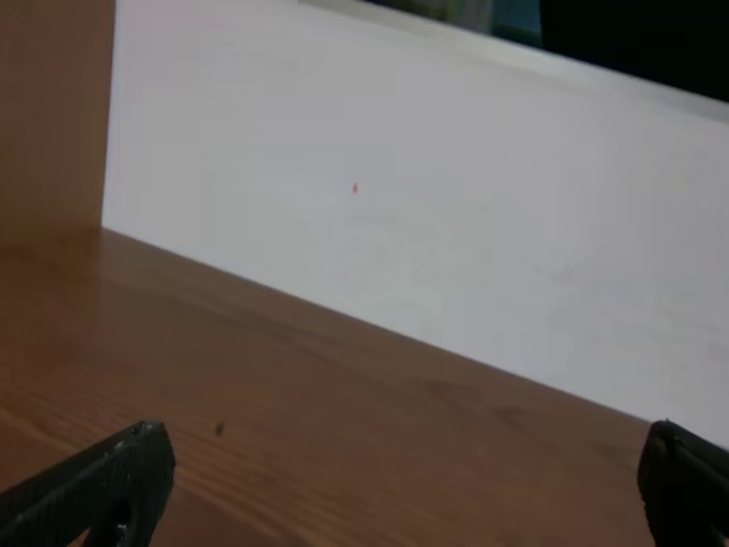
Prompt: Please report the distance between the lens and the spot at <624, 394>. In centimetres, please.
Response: Looks like 60.5 cm.

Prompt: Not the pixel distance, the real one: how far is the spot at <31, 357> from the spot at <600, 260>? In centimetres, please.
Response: approx 59.1 cm

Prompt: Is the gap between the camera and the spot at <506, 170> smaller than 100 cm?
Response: yes

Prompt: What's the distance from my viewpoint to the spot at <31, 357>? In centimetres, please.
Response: Looks like 45.0 cm.

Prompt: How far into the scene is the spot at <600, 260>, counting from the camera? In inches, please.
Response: 22.3 in or so.

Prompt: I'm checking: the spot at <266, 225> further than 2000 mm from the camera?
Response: no

